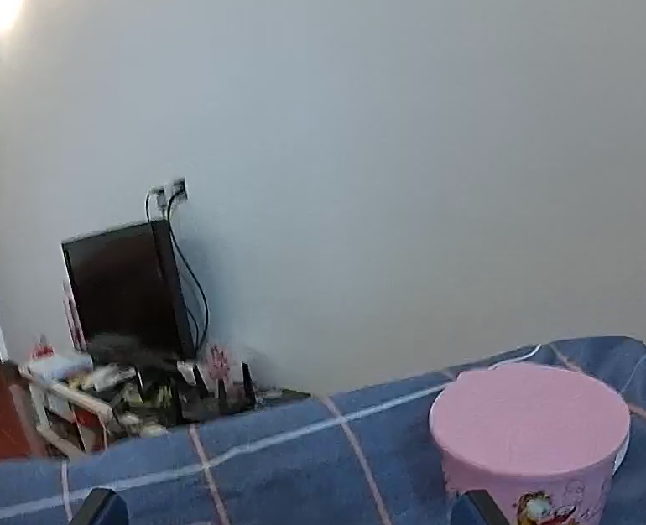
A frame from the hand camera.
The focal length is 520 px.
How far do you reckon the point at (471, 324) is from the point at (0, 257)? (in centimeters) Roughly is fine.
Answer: 346 centimeters
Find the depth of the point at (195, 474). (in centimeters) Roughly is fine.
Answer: 28 centimeters
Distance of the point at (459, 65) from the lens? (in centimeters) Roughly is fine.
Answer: 95 centimeters
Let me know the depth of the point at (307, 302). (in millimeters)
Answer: 1334 millimeters
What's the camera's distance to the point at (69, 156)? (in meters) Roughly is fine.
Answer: 2.15 meters
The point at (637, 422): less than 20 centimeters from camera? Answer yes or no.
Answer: no
